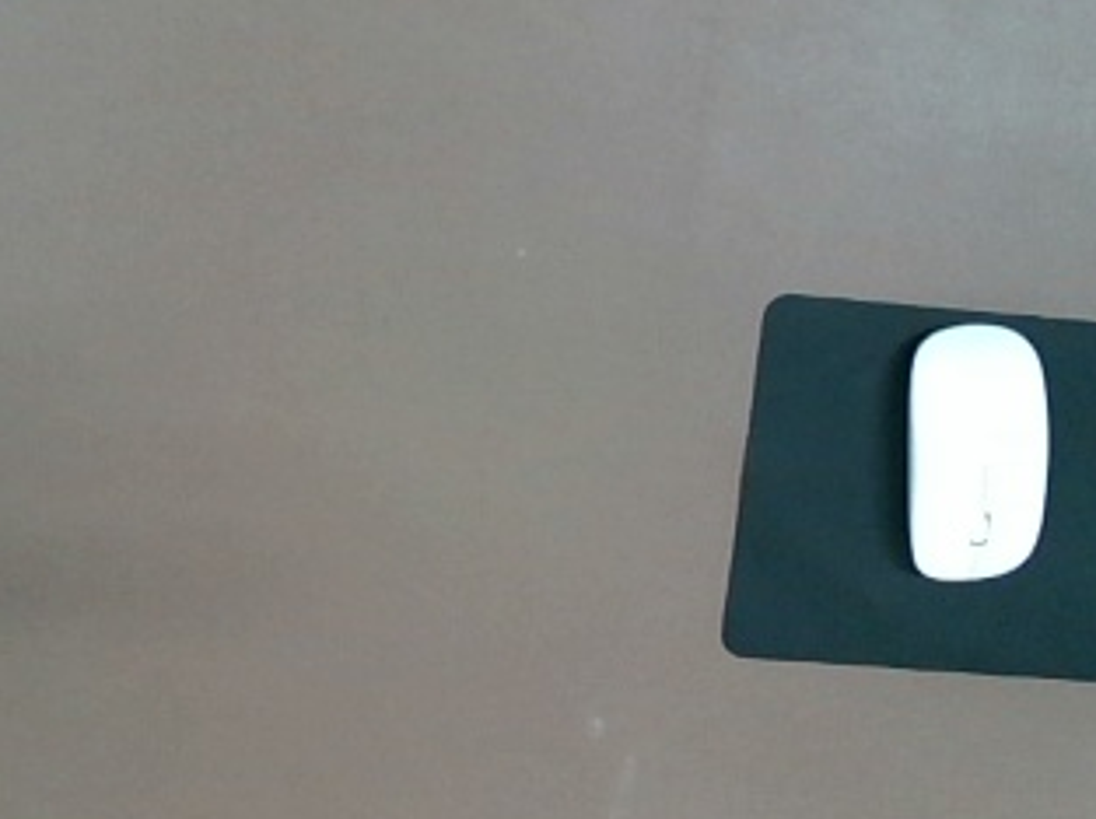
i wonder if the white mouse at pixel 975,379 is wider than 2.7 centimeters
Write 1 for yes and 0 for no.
1
